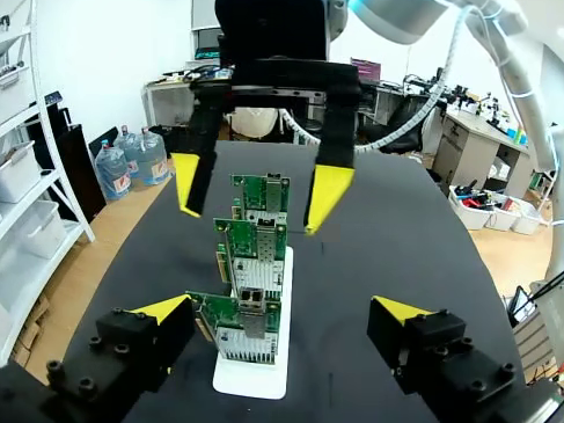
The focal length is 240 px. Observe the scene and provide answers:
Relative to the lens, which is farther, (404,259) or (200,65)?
(200,65)

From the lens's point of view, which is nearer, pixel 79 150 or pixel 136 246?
pixel 136 246

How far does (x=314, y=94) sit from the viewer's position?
14.8cm

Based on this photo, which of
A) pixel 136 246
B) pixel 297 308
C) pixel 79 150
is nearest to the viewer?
pixel 297 308

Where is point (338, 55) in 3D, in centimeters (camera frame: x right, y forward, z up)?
(66.3, 235.9, 181.5)

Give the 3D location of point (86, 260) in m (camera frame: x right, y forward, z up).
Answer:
(-1.253, 1.169, -0.314)

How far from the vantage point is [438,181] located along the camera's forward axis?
1738 mm

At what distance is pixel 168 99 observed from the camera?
264.1 centimetres

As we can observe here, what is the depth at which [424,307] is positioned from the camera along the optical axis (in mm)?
296

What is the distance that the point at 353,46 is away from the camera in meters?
2.27

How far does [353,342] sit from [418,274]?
0.17m

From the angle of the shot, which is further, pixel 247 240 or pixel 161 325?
pixel 247 240

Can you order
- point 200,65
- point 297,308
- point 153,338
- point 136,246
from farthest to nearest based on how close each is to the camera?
point 200,65 → point 136,246 → point 297,308 → point 153,338

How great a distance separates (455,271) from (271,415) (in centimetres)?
37.2

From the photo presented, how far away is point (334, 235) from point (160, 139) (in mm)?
1808

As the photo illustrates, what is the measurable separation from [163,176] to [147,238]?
67.84 inches

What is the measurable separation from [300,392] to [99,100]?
2492mm

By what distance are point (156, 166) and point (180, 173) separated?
193.6cm

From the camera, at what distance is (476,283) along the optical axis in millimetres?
320

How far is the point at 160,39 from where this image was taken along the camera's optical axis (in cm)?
208.5

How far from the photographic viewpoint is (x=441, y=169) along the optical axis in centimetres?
176.5

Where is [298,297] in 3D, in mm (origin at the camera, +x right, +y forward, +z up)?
(22, 317, -117)

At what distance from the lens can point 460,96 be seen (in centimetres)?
149.4
